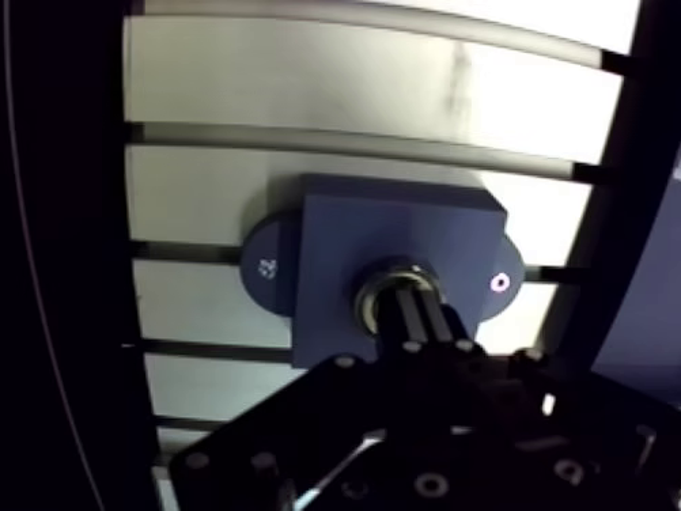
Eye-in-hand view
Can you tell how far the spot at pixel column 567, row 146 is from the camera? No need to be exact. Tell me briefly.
0.20 metres, roughly.
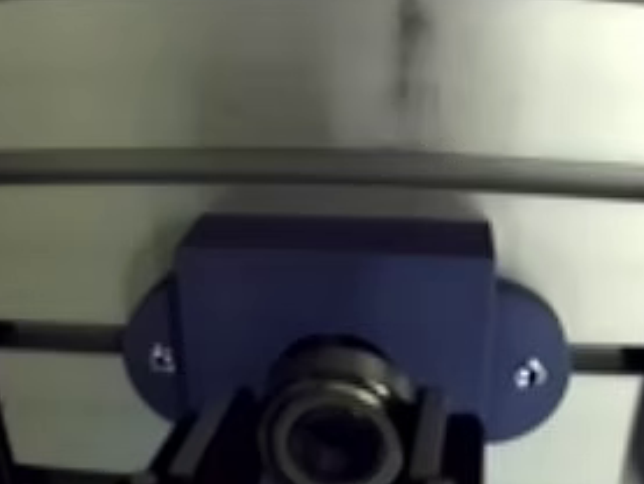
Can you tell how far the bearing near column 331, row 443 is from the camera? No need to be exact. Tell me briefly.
0.18 metres, roughly.
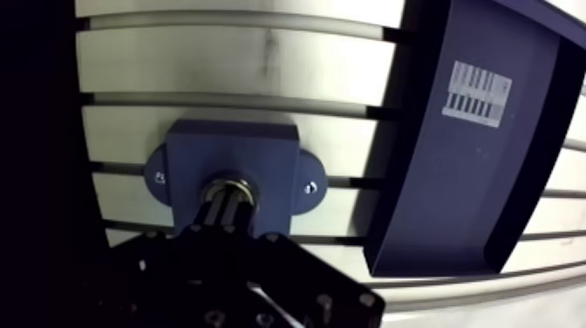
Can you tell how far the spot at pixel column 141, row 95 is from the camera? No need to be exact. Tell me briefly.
0.19 metres, roughly.
